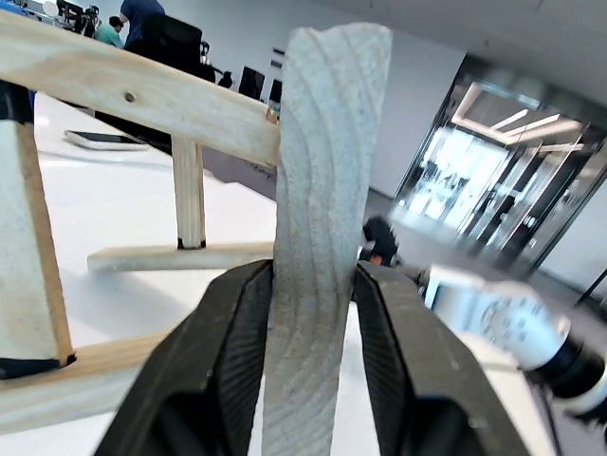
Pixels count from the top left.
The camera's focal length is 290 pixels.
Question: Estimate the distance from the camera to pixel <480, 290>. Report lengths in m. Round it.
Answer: The image puts pixel <480, 290> at a depth of 0.29m.

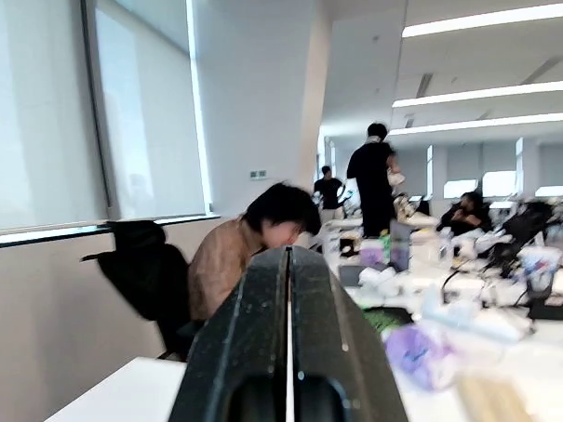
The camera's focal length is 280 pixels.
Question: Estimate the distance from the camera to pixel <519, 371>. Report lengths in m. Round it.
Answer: The image puts pixel <519, 371> at a depth of 0.48m.

